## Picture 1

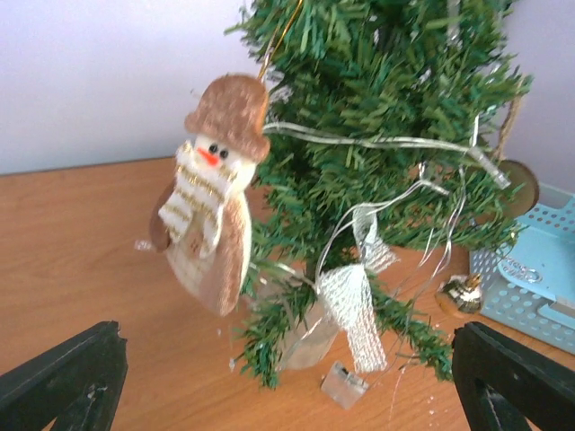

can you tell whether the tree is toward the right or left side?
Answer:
Right
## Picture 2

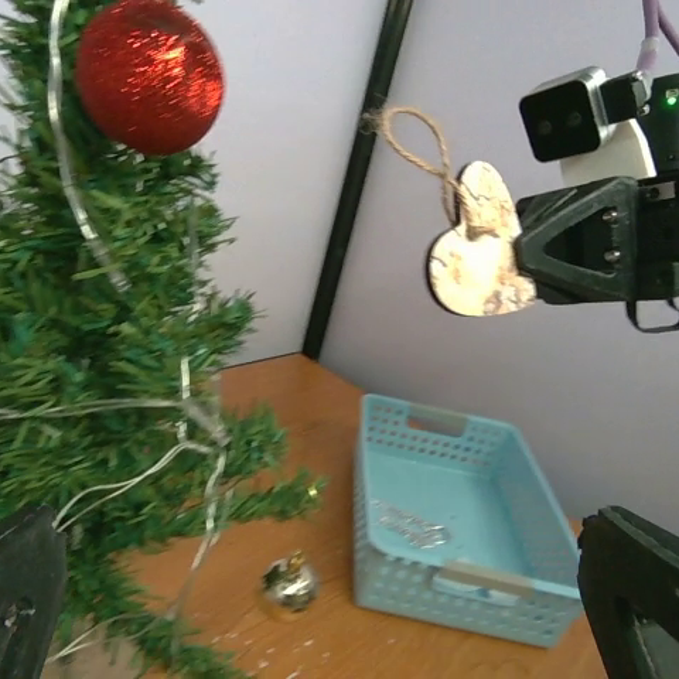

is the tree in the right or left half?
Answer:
Left
